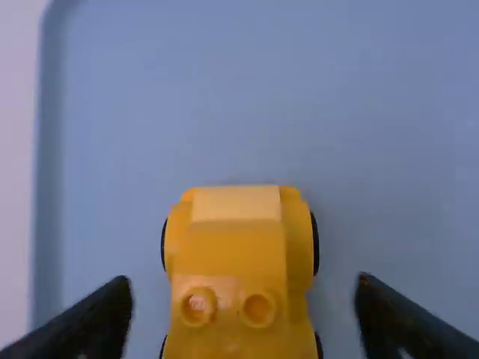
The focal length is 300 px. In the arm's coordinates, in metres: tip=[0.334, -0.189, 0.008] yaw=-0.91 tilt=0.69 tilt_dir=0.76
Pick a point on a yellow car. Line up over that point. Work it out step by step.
Yellow car: at (240, 244)
Where the gripper would land: (242, 290)
Offset right in the image ≈ 0.000 m
Offset up in the image ≈ 0.014 m
Image right, in the arm's axes = (cos(yaw), sin(yaw)) = (cos(-0.91), sin(-0.91)) = (0.614, -0.790)
Image up, in the arm's axes = (-sin(yaw), cos(yaw)) = (0.790, 0.614)
Move = offset right · image right + offset up · image up = 0.000 · (0.614, -0.790) + 0.014 · (0.790, 0.614) = (0.011, 0.009) m
Target = tip + move = (0.334, -0.189) + (0.011, 0.009) = (0.345, -0.180) m
Length of the move = √(0.011² + 0.009²) = 0.014 m
Lined up already (within 0.02 m)? 0.014 < 0.02, so yes
